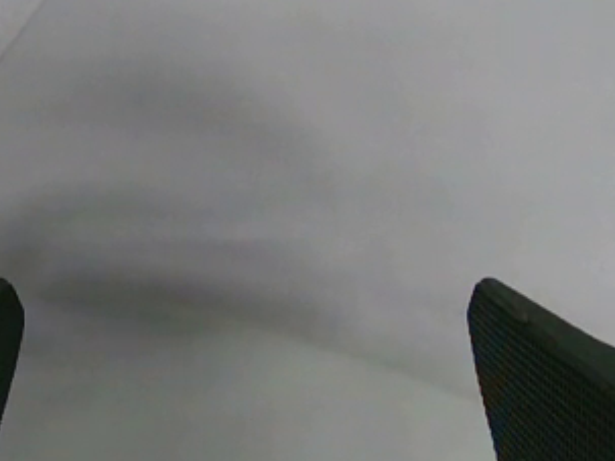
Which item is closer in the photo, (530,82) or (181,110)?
(181,110)

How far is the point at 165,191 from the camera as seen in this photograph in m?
0.17

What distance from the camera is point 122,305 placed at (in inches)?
6.72

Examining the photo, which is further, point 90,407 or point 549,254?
point 549,254

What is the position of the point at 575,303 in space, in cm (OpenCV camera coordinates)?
(7.2, 1.9, 21.7)

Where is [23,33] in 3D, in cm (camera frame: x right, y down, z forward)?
(-5.6, -3.9, 15.2)

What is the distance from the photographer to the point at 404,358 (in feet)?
0.66

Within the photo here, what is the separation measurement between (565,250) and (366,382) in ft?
0.21

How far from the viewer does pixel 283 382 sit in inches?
7.43

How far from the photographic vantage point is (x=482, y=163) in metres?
0.20

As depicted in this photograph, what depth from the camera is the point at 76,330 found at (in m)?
0.17

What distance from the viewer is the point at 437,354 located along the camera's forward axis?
0.20 metres

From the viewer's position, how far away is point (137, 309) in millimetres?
172

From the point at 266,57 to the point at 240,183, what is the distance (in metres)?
0.03

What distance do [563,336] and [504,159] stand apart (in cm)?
9.2

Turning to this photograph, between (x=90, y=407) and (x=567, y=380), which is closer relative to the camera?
(x=567, y=380)

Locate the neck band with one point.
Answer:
(7,29)
